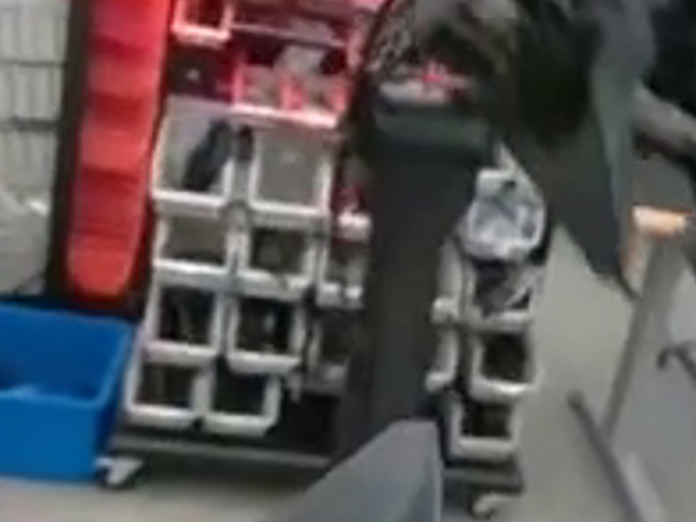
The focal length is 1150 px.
What is the Euclidean distance between the spot at (605, 470) and the spot at (292, 427) in metres? Digits only. 0.93
Where along the depth axis is the spot at (186, 477), counting from the camera in metres? Digits only. 2.59
Estimate depth: the spot at (317, 456). Measure in metres. Digits only. 2.57
Find how much deeper the spot at (605, 470) is than the spot at (406, 470) in this image. Measure in metres. Digits only. 2.93
